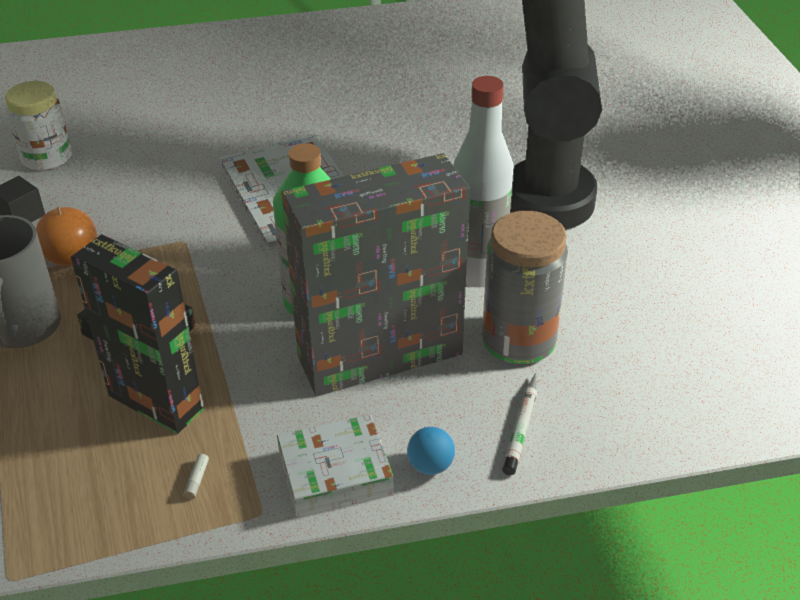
In camera coordinates, the bottle at (x=484, y=172) has a depth of 106.7 cm.
When the spot at pixel (x=582, y=139) and the ball at (x=431, y=450) are compared by distance to the camera, the closer is the ball at (x=431, y=450).
The distance between the lens and the spot at pixel (x=574, y=520) is 179.5 cm.
The depth at the box at (x=335, y=465) is 95.1 cm.
From the lens, the battery at (x=196, y=476) is about 96.4 cm away.
